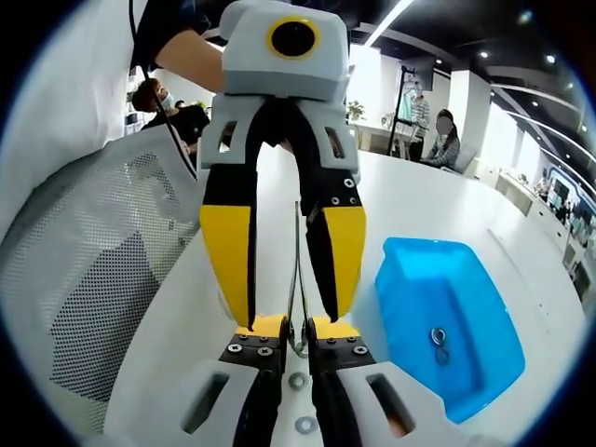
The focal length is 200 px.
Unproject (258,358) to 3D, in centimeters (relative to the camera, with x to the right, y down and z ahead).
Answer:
(-1.6, 5.1, 6.4)

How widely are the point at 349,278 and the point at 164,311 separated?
6.69 inches

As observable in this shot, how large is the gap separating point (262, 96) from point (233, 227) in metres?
0.087

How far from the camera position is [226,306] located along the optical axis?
0.158 metres

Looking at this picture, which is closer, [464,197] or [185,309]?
[185,309]

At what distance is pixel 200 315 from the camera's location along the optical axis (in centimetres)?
14.7

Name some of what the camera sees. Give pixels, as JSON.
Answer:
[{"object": "tweezers", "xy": [295, 270]}]

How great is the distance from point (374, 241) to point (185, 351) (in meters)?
0.246

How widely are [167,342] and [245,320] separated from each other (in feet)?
0.397

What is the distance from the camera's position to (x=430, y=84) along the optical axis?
1.049 meters

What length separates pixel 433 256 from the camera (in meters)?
0.171

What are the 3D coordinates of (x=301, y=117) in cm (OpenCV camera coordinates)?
(0.1, -6.5, 10.3)

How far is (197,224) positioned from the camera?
0.266m

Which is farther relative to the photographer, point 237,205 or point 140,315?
point 140,315

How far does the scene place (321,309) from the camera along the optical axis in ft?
0.538

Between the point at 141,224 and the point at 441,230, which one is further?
the point at 441,230

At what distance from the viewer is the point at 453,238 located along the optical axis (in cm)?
26.1

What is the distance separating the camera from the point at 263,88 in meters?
0.096
